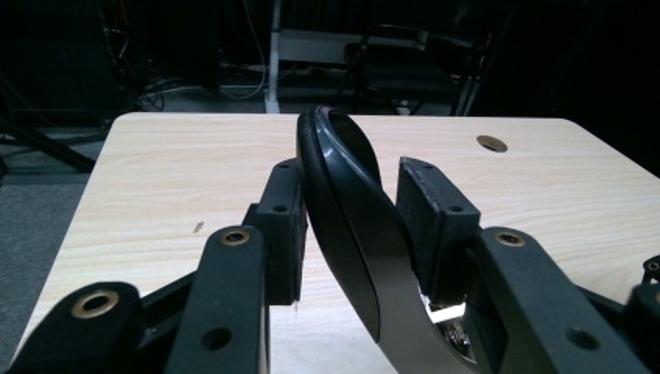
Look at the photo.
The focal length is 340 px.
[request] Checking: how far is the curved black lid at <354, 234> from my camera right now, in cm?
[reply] About 8.7 cm.
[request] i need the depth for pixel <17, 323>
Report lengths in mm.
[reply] About 817 mm.
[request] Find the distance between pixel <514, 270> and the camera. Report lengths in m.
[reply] About 0.063 m.
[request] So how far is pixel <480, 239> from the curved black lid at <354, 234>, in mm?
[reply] About 30 mm.
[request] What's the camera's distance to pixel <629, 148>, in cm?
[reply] About 107.8 cm.
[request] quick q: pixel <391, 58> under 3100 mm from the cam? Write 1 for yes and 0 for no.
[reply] 1
